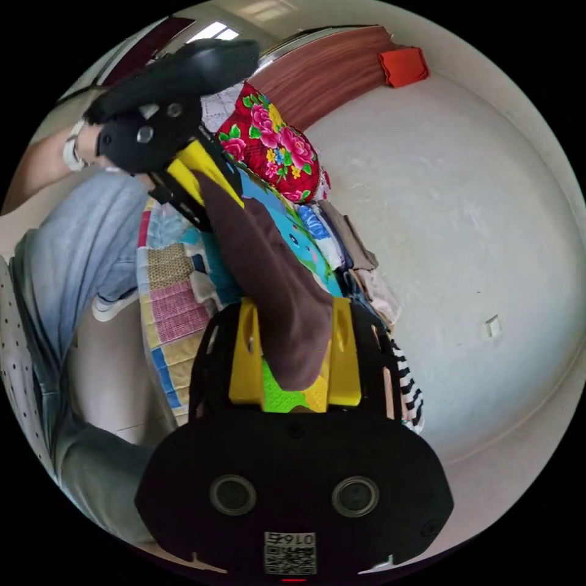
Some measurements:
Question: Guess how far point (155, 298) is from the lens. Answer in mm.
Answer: It's 175 mm away.

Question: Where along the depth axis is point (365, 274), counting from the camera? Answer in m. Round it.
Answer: 0.68 m or so.

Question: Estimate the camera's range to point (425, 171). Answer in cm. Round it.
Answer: Roughly 66 cm from the viewpoint.

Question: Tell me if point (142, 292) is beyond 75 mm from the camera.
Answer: yes

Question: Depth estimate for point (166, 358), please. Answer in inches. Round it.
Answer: Roughly 6 in from the viewpoint.

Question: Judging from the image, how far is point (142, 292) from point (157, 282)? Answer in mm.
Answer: Close to 24 mm.

